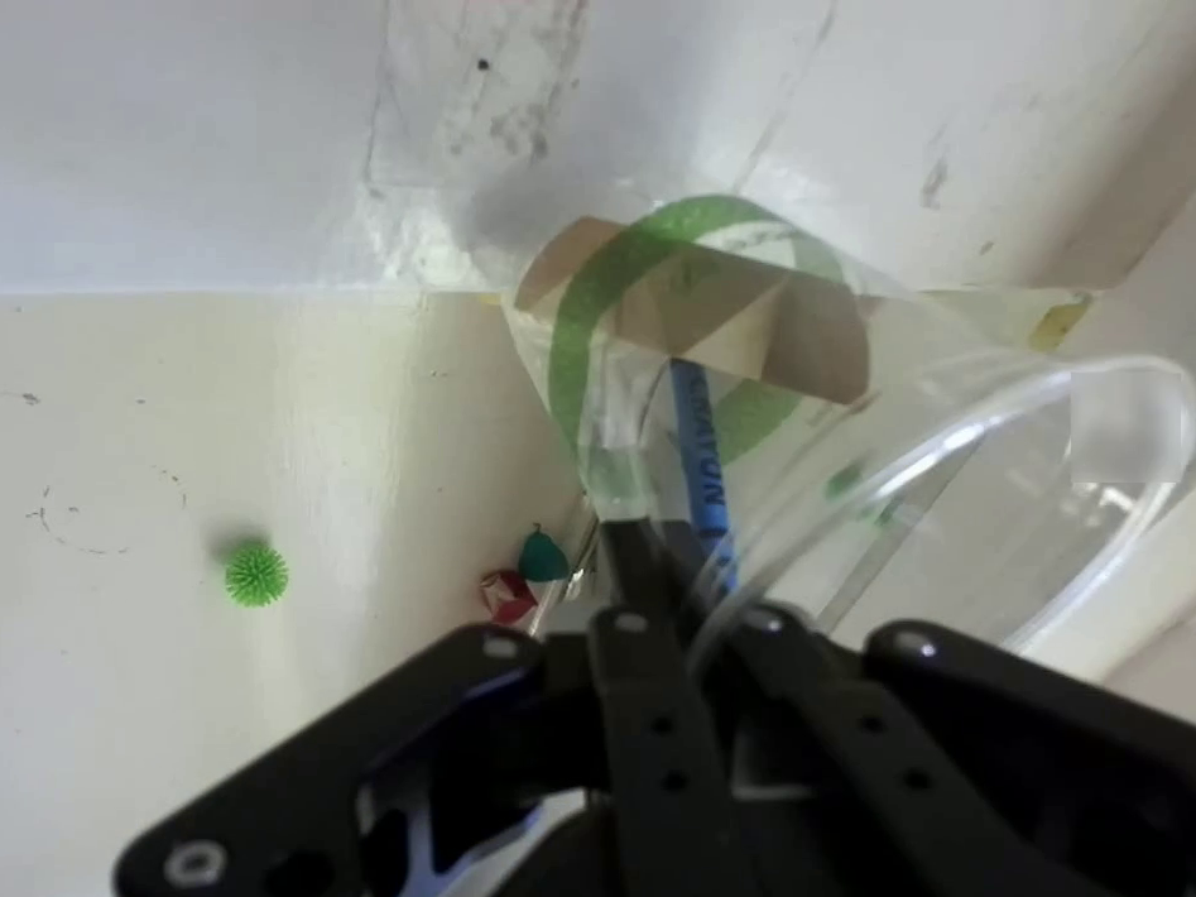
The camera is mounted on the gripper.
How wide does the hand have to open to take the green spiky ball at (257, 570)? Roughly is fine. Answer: It measures about 4 cm.
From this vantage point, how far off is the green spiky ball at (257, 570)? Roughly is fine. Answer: Roughly 57 cm.
